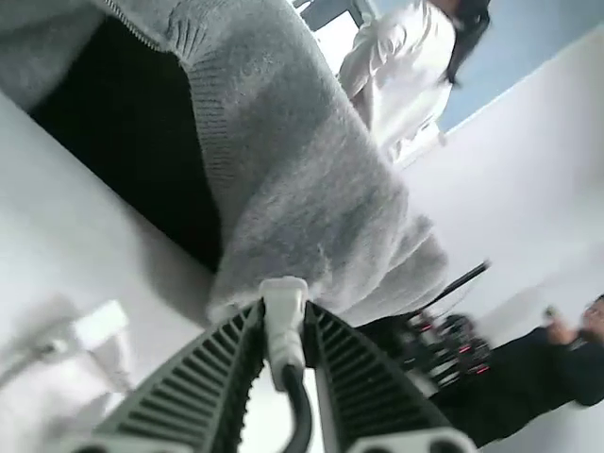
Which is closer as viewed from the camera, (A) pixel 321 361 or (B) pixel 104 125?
(A) pixel 321 361

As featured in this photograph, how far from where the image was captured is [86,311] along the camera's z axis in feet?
0.883

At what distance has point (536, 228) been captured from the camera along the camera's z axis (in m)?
2.880

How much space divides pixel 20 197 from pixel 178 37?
15.9 centimetres

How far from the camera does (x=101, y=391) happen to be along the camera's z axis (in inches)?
9.76

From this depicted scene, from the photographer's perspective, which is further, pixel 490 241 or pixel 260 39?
pixel 490 241

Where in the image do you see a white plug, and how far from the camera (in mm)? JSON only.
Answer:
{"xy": [284, 326], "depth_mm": 113}

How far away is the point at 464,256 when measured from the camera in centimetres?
294.6

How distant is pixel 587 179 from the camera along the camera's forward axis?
2800mm

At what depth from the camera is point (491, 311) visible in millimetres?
2985

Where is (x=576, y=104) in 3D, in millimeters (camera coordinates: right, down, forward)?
(1774, -742, 2691)

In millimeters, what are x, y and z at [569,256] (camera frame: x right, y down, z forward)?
(1860, 227, 2896)

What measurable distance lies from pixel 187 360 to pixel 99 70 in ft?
1.119

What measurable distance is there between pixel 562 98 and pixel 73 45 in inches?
120.25

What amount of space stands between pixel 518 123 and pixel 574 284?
3.843 feet

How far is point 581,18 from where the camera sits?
2.511 meters

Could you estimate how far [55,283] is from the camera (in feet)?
0.865

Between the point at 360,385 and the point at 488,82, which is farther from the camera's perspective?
the point at 488,82
